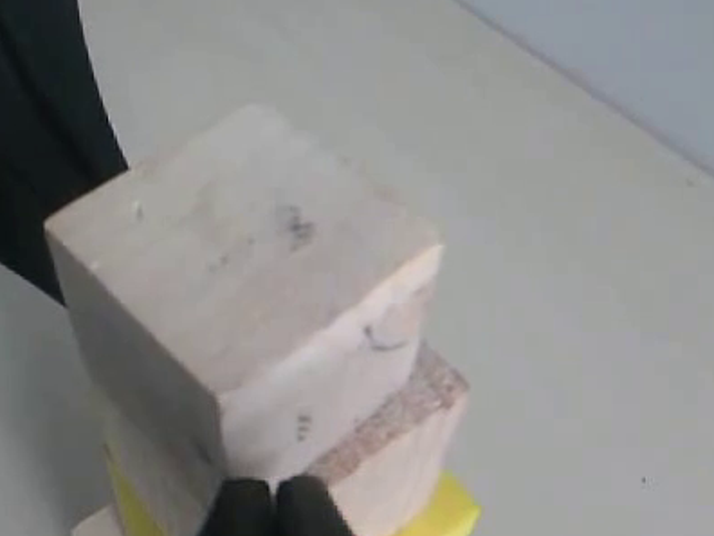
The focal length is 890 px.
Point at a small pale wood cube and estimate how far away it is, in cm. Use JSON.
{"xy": [247, 282], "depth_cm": 11.5}
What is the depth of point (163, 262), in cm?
11.7
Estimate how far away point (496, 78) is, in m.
0.504
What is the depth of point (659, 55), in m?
0.444
